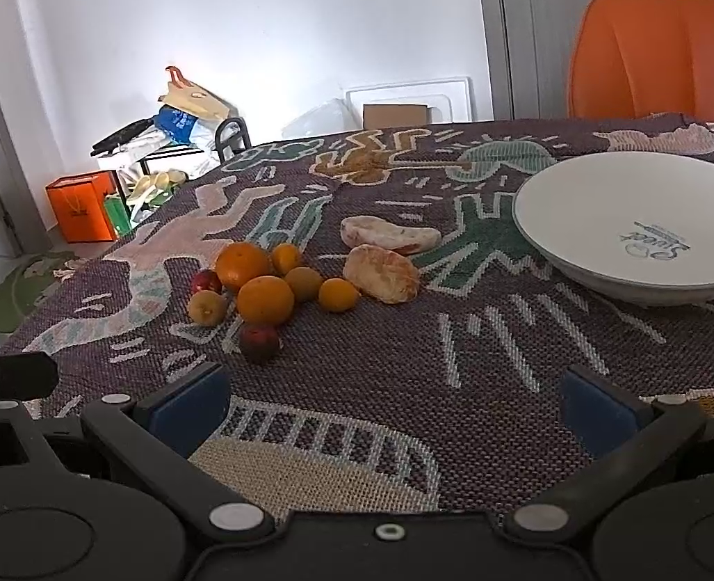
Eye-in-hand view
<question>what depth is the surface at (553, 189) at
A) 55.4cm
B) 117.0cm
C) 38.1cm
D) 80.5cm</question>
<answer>C)</answer>
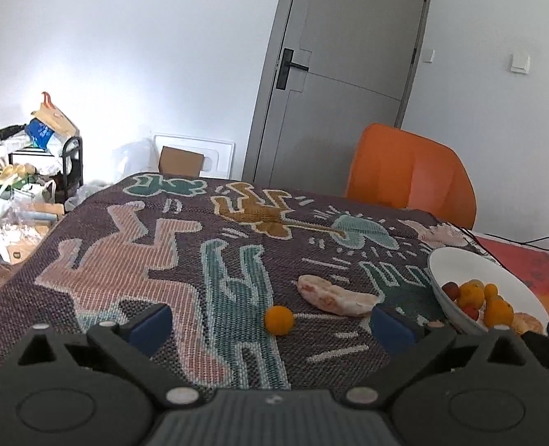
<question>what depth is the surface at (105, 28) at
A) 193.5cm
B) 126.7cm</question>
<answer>B)</answer>
